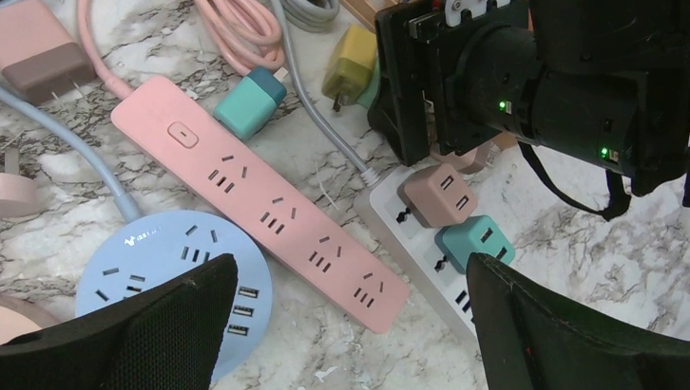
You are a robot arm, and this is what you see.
Q: How far does the camera sit from pixel (239,126)? Use a full sentence.
A: The range from the camera to pixel (239,126) is 26.8 centimeters.
Q: camera to pixel (675,348) longer than camera to pixel (338,120)? Return a boolean.
A: False
Q: I'd like to know the distance between pixel (55,291) and pixel (256,312). Use a full sentence.
A: Pixel (55,291) and pixel (256,312) are 11.7 centimeters apart.
Q: Distance of pixel (251,239) from the lens? Use a full sentence.
A: The camera's distance to pixel (251,239) comes out to 27.4 centimeters.
Q: So how far away from us is pixel (256,312) in this picture? Use a full sentence.
A: The estimated depth of pixel (256,312) from the camera is 26.3 centimeters.
